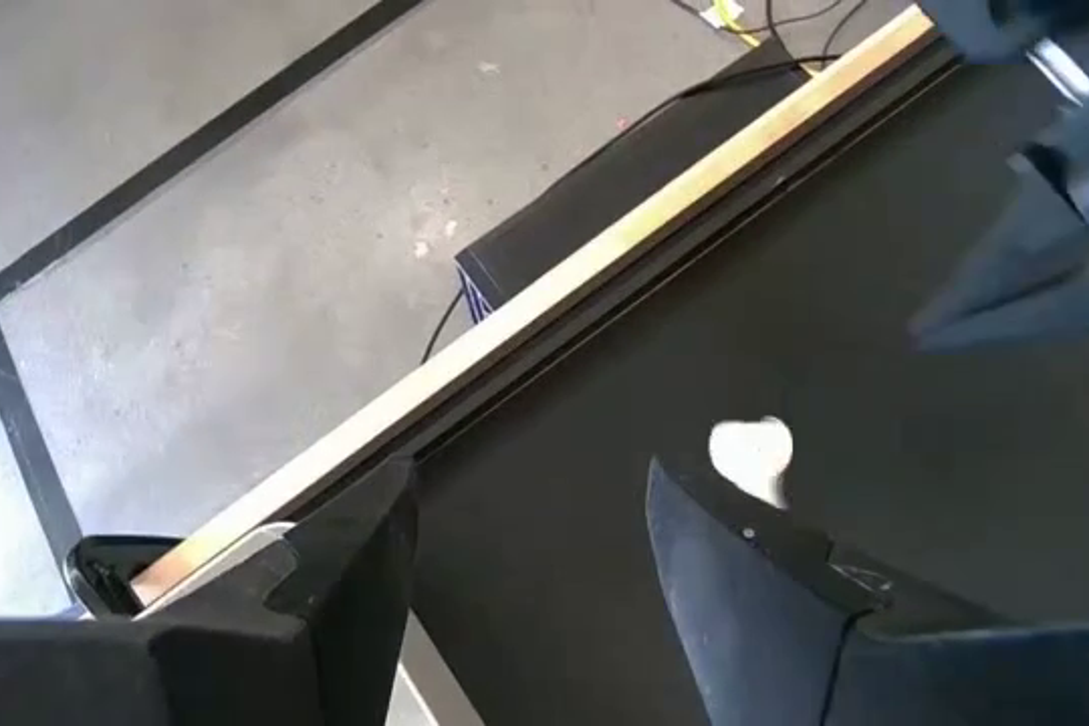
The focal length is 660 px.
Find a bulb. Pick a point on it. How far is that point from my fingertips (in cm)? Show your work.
Where the fingertips would meet: pixel (536, 484), depth ≈ 11.0 cm
Bulb: pixel (753, 454), depth ≈ 30.7 cm
Ahead = object depth − fingertip depth = 30.7 − 11.0 = 19.7 cm
Right of the fingertips ≈ 12.1 cm
Down from the fingertips ≈ 2.1 cm
Distance = √(ahead² + right² + down²) = √(19.7² + 12.1² + 2.1²) = 23.2 cm
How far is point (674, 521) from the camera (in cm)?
9.3
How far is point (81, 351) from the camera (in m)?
1.390
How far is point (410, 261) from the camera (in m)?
1.299
